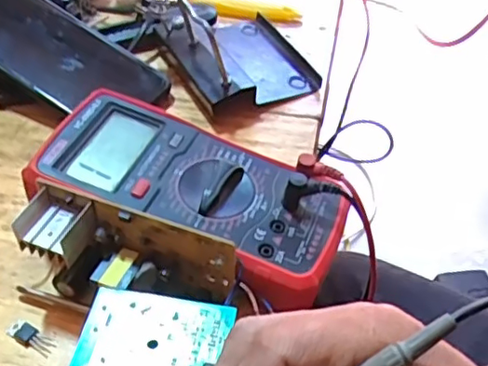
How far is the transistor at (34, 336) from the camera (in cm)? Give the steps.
Endpoints: (11, 326), (51, 352)
Physical span ~ 2.6 cm
Span in pixels = sqrt((51 - 11)**2 + (352 - 326)**2) = 48 px
Focal length ~ 600 px
Depth = focal length * physical span / span in pixels = 600 * 2.6 / 48 = 32.5 cm
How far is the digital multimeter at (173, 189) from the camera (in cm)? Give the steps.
Endpoints: (54, 134), (332, 261)
Physical span ~ 18.5 cm
Span in pixels = sqrt((332 - 54)**2 + (261 - 134)**2) = 306 px
Depth = focal length * physical span / span in pixels = 600 * 18.5 / 306 = 36.3 cm
